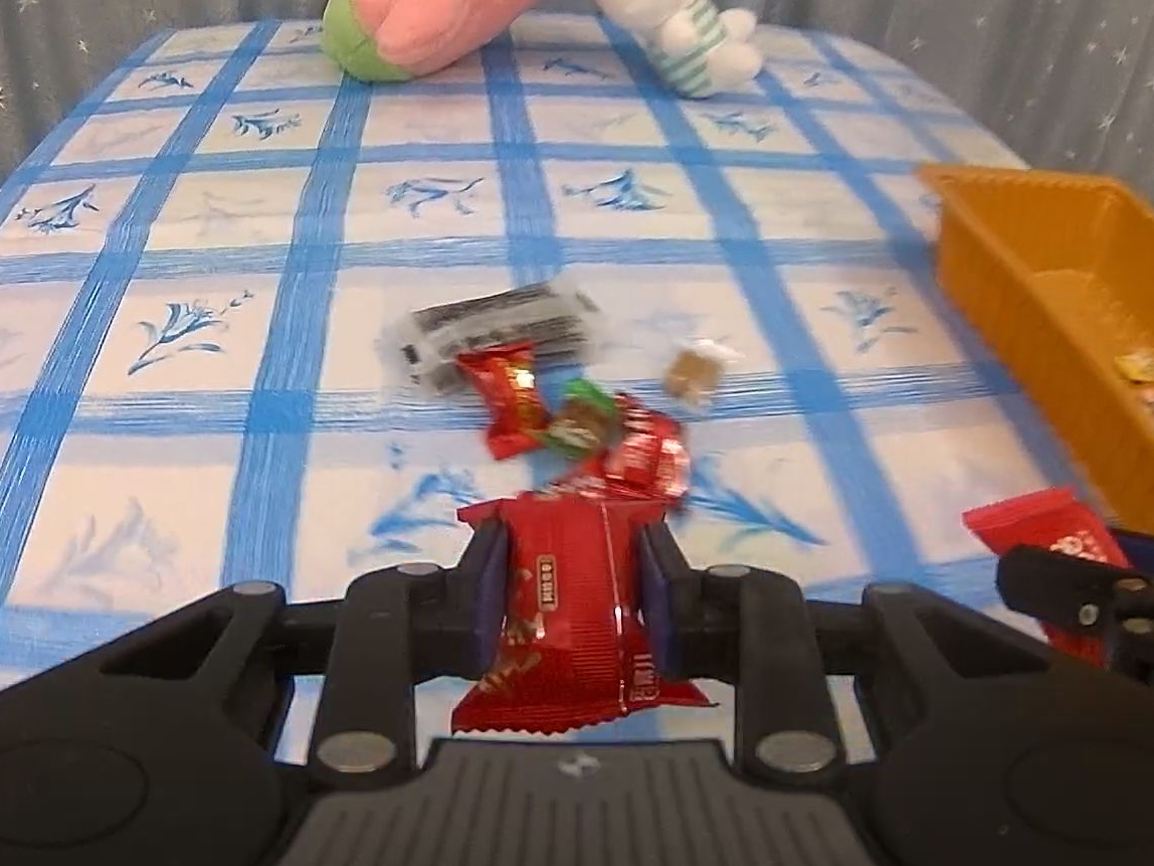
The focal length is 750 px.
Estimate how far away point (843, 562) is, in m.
0.263
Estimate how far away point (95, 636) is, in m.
0.205
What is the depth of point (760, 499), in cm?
28.3
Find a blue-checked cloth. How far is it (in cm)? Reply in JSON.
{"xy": [147, 401], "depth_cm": 28.6}
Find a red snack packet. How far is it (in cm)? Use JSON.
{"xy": [505, 374], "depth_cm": 29.2}
